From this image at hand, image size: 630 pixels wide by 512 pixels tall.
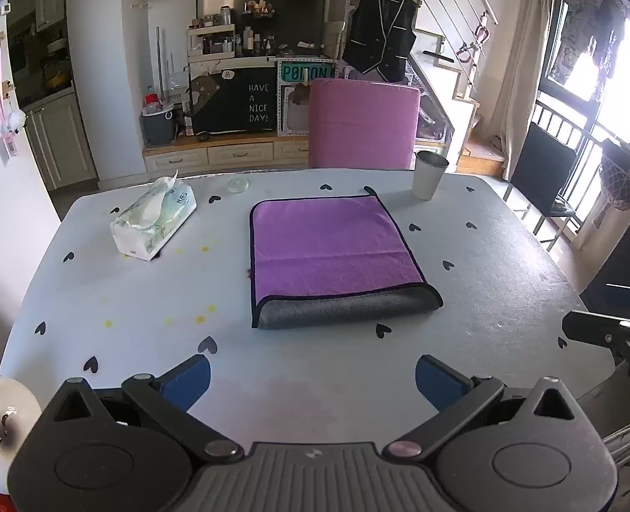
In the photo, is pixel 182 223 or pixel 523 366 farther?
pixel 182 223

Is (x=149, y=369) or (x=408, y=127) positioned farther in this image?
(x=408, y=127)

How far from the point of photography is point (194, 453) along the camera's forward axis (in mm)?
57

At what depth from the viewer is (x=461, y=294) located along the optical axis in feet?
1.66

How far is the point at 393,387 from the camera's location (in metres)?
0.38

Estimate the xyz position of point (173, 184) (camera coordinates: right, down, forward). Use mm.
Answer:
(-286, -151, 575)

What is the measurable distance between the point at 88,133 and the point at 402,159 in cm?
233.2

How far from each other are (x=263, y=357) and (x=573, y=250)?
107.60 inches

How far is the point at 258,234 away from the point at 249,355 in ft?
0.81

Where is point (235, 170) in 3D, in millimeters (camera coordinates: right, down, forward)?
(-593, -646, 2223)

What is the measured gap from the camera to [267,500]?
0.04m

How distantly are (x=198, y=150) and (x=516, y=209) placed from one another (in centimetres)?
246.1

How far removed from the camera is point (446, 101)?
2.07 meters

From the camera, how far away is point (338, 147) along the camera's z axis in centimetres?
197.0

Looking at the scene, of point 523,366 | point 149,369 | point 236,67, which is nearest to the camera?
point 149,369

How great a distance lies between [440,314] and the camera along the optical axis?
0.47m

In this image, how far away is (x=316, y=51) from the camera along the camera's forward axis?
197.6 cm

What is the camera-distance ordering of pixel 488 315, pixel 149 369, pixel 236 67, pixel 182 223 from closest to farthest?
1. pixel 149 369
2. pixel 488 315
3. pixel 182 223
4. pixel 236 67

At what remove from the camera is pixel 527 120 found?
87.26 inches

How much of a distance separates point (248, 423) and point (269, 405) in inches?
1.41

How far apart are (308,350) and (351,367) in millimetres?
63

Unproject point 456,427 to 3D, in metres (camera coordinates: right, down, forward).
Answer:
(0.037, 0.043, 0.065)

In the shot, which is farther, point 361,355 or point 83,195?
point 83,195
